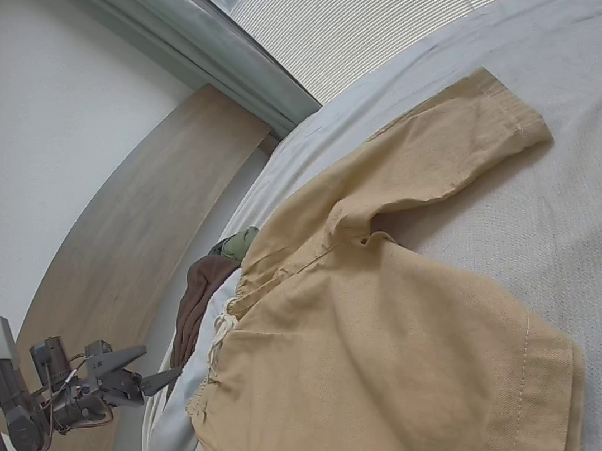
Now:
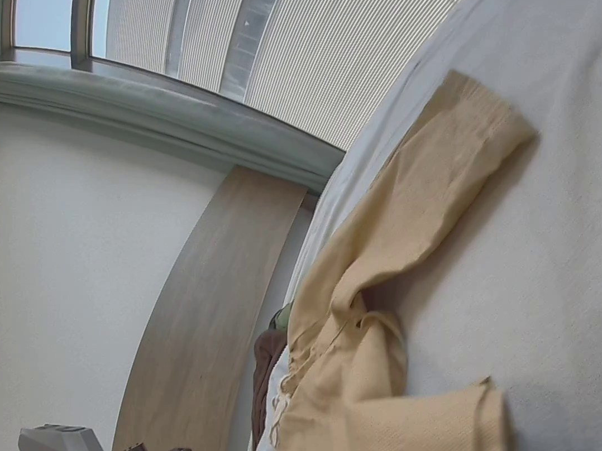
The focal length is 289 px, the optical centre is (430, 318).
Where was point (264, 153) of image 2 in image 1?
[241, 81]
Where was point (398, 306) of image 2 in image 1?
[403, 234]
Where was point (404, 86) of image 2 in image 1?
[413, 62]
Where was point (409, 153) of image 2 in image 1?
[422, 121]
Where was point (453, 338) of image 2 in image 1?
[464, 257]
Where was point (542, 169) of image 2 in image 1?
[552, 162]
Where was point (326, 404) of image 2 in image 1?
[295, 319]
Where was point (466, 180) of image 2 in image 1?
[495, 153]
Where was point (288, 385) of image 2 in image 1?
[238, 306]
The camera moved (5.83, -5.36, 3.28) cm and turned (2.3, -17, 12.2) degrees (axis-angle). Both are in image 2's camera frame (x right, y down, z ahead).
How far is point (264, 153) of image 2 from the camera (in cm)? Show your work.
Same point in image 1: (241, 81)
Lens distortion: too large to triangulate
Depth by eye ≈ 109.4 cm
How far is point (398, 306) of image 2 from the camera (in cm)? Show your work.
Same point in image 1: (403, 234)
Lens distortion: small
With the camera's turn undone = (403, 234) rotated by (-2.3, 17, -12.2) degrees = (473, 244)
Parallax in x = 473 − 398 = 75 px
Pixels from centre = 473 − 430 = 43 px
Depth = (focal length × move right − pixels from centre × move ahead) ÷ parallax = (289 × 5.83 − 43 × 3.28) ÷ 75 = (1684.87 − 141.04) ÷ 75 = 1543.83 ÷ 75 = 20.6 cm
